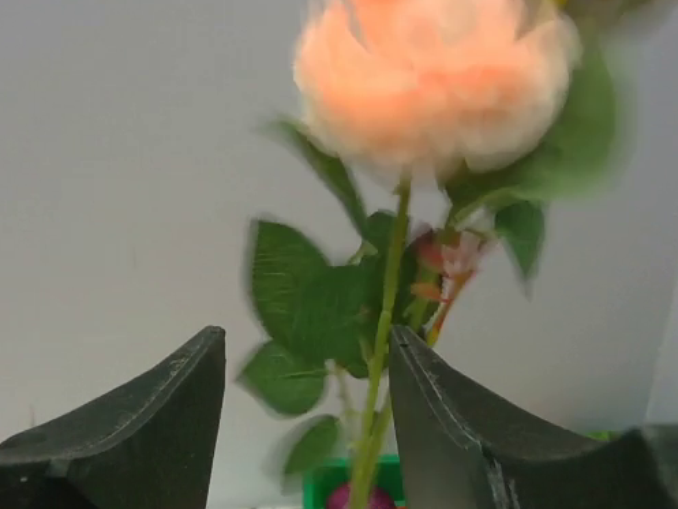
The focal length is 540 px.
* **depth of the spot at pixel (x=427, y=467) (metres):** 0.087
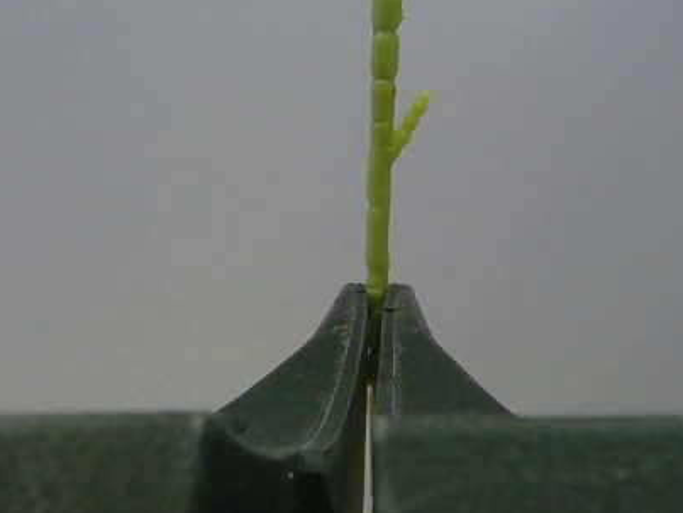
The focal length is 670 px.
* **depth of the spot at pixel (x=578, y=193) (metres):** 0.482
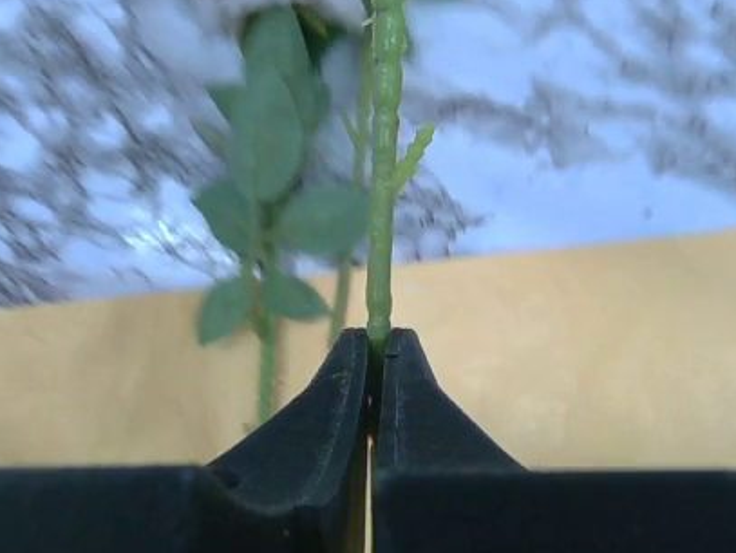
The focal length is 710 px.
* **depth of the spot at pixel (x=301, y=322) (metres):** 0.317
